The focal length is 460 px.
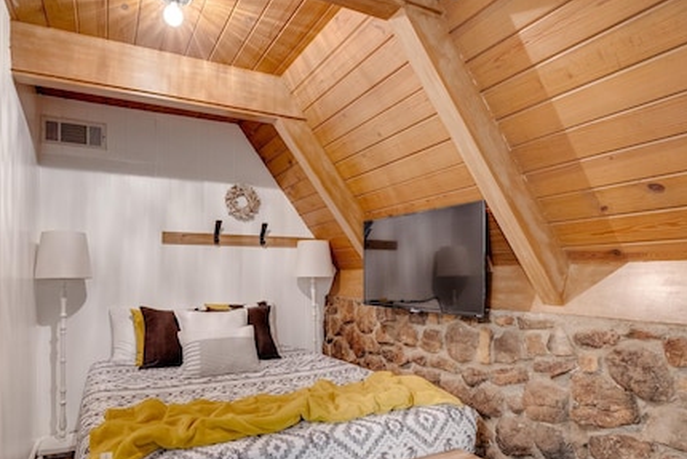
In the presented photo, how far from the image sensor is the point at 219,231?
3750 millimetres

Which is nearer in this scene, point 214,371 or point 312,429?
point 312,429

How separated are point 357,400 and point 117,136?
2751 mm

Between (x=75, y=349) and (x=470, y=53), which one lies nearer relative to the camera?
(x=470, y=53)

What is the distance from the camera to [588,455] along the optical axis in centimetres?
210

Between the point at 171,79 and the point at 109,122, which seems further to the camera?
the point at 109,122

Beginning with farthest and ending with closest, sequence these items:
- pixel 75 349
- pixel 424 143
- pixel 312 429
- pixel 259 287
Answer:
1. pixel 259 287
2. pixel 75 349
3. pixel 424 143
4. pixel 312 429

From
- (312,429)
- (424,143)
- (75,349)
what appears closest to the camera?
(312,429)

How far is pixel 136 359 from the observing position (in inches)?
117

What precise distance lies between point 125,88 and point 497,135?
2.02 m

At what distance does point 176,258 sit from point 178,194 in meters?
0.52

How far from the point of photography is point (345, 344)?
392cm

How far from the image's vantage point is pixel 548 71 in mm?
1850

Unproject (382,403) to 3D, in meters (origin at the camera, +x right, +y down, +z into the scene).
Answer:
(0.17, 0.79, 2.01)

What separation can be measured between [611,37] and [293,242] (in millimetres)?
2917

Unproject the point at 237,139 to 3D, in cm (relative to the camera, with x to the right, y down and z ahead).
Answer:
(-93, -76, 396)

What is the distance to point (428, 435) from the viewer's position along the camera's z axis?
2.03 meters

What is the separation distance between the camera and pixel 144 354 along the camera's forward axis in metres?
2.93

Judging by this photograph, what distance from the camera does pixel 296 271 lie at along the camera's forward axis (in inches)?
153

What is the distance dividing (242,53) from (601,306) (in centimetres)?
232

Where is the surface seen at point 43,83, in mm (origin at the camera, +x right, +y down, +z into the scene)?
(-1672, -802, 2510)

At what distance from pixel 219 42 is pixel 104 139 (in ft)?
4.64

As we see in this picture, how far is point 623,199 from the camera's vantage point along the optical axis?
196cm
